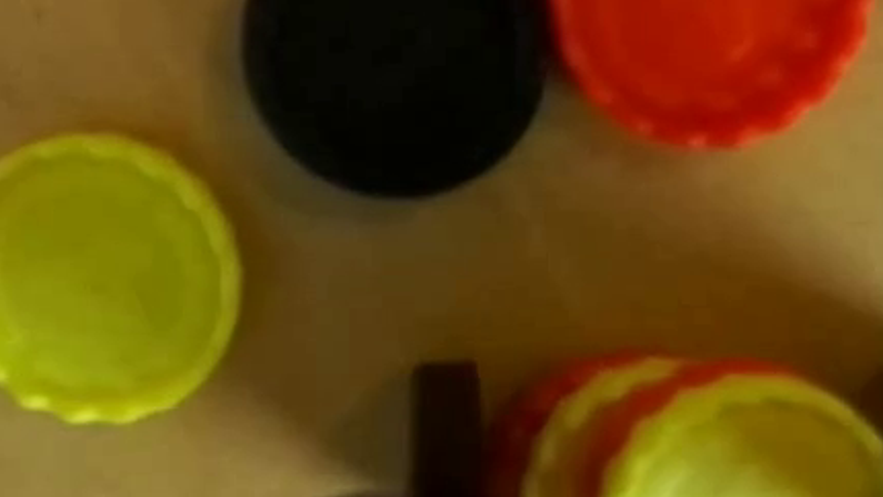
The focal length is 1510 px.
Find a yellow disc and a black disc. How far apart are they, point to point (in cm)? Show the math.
Yellow disc: at (91, 261), depth ≈ 16.1 cm
Black disc: at (391, 29), depth ≈ 15.1 cm
Offset across the image ≈ 4.0 cm
Depth offset = 16.1 - 15.1 = 1.0 cm
Total distance = √(offset across the image² + depth offset²) = √(4.0² + 1.0²) = 4.1 cm
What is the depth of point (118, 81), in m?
0.158
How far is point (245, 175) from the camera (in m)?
0.161
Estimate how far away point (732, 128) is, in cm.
15.3
